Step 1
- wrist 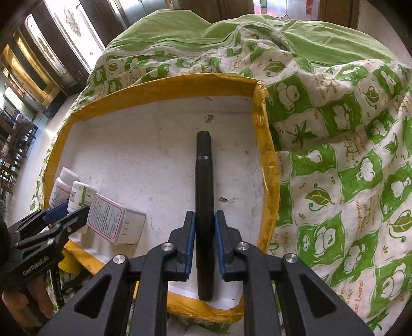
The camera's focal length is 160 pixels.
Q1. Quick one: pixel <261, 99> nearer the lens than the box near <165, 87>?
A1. yes

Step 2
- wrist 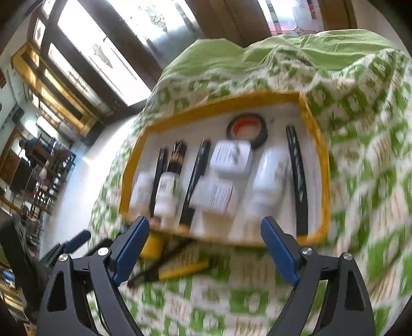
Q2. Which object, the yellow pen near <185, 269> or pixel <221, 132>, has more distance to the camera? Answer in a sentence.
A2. From the camera's viewpoint, the farther of the yellow pen near <185, 269> and pixel <221, 132> is pixel <221, 132>.

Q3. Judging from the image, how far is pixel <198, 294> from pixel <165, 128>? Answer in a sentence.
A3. The direct distance between pixel <198, 294> and pixel <165, 128> works out to 28.7 cm.

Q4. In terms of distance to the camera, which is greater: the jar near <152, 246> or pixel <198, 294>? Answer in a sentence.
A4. Comparing how far the jar near <152, 246> and pixel <198, 294> are from the camera, the farther is the jar near <152, 246>.

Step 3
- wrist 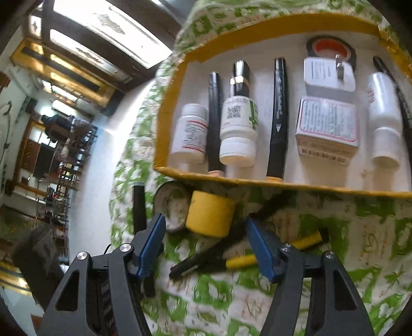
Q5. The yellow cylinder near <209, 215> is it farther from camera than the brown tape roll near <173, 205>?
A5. no

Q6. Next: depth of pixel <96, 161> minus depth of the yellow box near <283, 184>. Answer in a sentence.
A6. Compared with the yellow box near <283, 184>, pixel <96, 161> is farther from the lens by 198.4 cm.

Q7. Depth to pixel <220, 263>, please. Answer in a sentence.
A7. Along the camera's viewing axis, pixel <220, 263> is 13.1 cm out.

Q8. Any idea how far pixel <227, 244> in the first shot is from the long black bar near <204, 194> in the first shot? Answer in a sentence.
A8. The real-world distance between pixel <227, 244> in the first shot and the long black bar near <204, 194> in the first shot is approximately 4.4 cm.

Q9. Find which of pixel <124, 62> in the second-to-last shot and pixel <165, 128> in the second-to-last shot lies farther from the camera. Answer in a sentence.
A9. Of pixel <124, 62> in the second-to-last shot and pixel <165, 128> in the second-to-last shot, the one sitting further away is pixel <124, 62> in the second-to-last shot.

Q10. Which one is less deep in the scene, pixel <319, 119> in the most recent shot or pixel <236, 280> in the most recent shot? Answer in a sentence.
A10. Comparing pixel <319, 119> in the most recent shot and pixel <236, 280> in the most recent shot, the smaller distance from the camera belongs to pixel <319, 119> in the most recent shot.

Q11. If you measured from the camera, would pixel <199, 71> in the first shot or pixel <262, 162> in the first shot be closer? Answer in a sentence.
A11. Between pixel <262, 162> in the first shot and pixel <199, 71> in the first shot, the nearer to the camera turns out to be pixel <262, 162> in the first shot.

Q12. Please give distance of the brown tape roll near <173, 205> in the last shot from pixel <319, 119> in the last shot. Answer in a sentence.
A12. Going straight from the brown tape roll near <173, 205> in the last shot to pixel <319, 119> in the last shot covers 16.6 cm.

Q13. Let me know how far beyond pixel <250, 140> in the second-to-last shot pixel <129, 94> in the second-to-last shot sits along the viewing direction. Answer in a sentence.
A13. Depth-wise, pixel <129, 94> in the second-to-last shot exceeds pixel <250, 140> in the second-to-last shot by 131.4 cm.

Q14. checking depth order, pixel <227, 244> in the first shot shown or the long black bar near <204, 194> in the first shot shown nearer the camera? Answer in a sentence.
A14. Between the long black bar near <204, 194> in the first shot shown and pixel <227, 244> in the first shot shown, the nearer to the camera turns out to be pixel <227, 244> in the first shot shown.

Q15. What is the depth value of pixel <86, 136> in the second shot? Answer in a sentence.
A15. From where the picture was taken, pixel <86, 136> in the second shot is about 211.3 cm away.

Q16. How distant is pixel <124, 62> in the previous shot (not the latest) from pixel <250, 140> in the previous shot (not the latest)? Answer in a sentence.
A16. Going straight from pixel <250, 140> in the previous shot (not the latest) to pixel <124, 62> in the previous shot (not the latest) covers 158.6 cm.

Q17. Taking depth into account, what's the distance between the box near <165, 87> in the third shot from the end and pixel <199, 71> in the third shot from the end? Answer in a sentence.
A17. Between the box near <165, 87> in the third shot from the end and pixel <199, 71> in the third shot from the end, the distance is 8.4 cm.

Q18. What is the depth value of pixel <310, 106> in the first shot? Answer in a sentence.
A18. Pixel <310, 106> in the first shot is at a depth of 10.6 cm.

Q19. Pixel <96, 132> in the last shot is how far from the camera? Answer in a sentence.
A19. The distance from the camera to pixel <96, 132> in the last shot is 258.1 cm.

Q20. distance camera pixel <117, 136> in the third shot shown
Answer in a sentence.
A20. Looking through the camera, pixel <117, 136> in the third shot shown is about 174.9 cm away.

